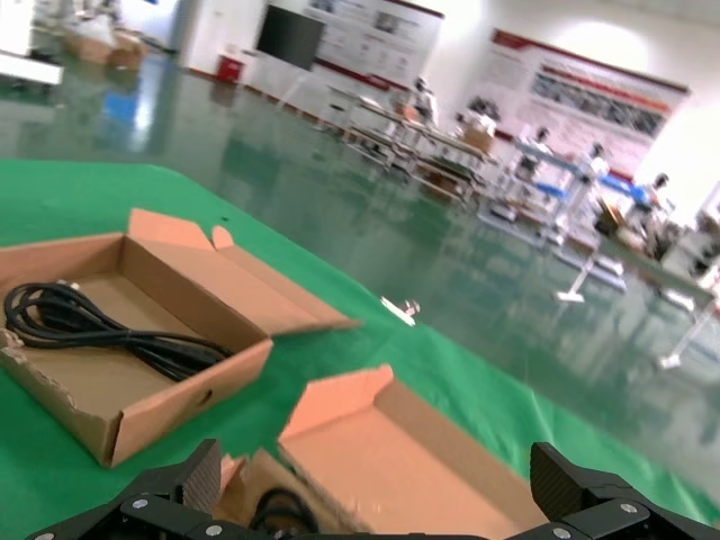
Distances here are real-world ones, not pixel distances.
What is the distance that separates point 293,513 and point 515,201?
16.393ft

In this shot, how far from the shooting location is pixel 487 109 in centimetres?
500.3

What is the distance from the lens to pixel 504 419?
0.569 m

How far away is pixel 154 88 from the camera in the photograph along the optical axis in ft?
15.969

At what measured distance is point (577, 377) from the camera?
233.9 cm

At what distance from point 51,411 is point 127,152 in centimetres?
326.6

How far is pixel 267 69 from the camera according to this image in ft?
20.008

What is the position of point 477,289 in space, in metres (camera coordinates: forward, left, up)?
(3.004, -0.785, -0.119)

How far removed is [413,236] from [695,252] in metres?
1.826

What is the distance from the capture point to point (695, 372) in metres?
3.027

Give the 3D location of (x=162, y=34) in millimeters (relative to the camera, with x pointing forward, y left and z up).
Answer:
(5445, 2493, 2971)

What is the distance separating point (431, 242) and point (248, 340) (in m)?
3.173

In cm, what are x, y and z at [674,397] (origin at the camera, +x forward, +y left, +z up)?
(251.7, -180.3, -72.5)

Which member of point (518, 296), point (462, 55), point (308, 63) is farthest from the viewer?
point (308, 63)

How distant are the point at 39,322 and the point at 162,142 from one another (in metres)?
3.562

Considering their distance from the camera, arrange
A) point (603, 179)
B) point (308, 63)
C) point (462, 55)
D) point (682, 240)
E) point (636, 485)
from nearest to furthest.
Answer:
point (636, 485) → point (682, 240) → point (603, 179) → point (462, 55) → point (308, 63)

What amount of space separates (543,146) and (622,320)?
2.120 meters

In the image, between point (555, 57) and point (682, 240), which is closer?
point (682, 240)

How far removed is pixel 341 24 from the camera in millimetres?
5691

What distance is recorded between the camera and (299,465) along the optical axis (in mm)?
350

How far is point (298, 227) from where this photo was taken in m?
2.909

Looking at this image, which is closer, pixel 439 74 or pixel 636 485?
pixel 636 485

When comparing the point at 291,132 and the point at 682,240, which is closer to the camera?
the point at 682,240
